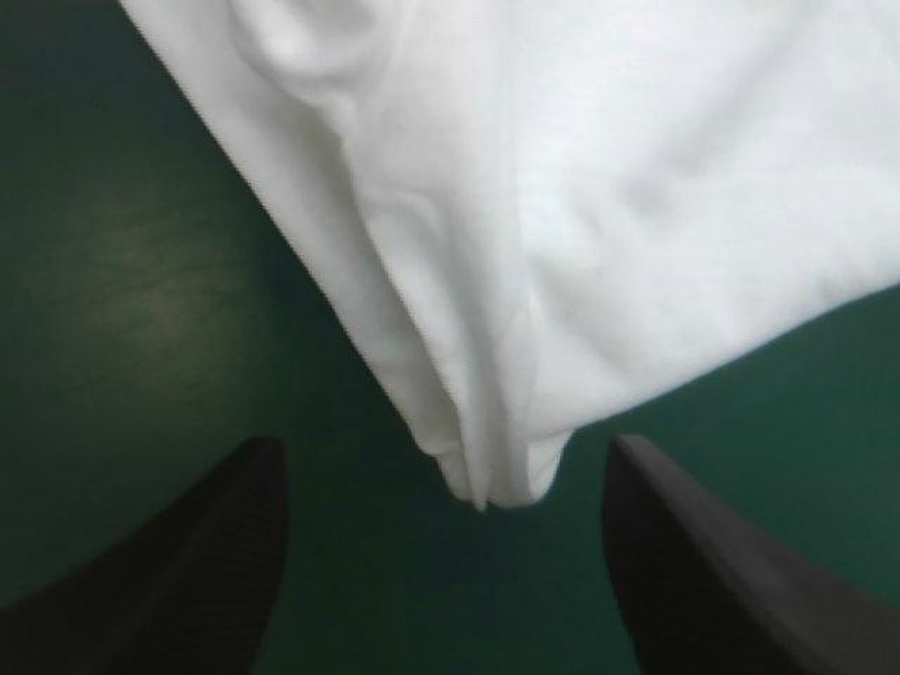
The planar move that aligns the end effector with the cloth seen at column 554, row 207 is 20 millimeters right and 42 millimeters up.
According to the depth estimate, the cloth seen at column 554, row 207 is 132 millimeters from the camera.
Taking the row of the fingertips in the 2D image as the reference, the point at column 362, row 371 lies above it.
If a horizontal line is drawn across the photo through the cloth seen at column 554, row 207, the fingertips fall below it.
